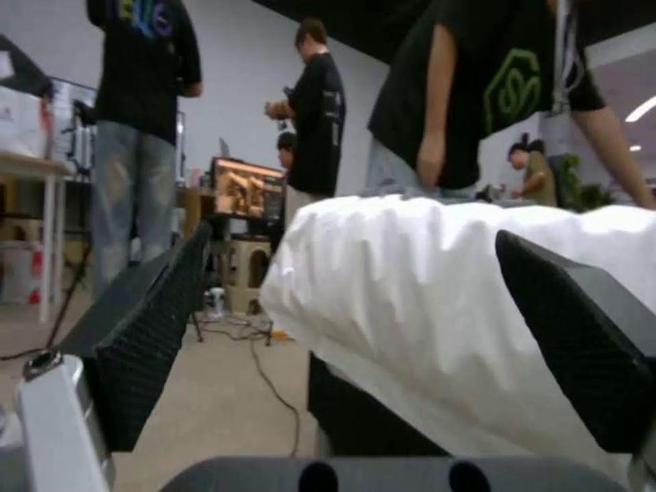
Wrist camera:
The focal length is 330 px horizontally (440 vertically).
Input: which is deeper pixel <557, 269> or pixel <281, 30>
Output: Pixel <281, 30>
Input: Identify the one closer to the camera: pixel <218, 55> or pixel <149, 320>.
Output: Pixel <149, 320>
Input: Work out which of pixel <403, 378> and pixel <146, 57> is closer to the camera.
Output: Pixel <403, 378>
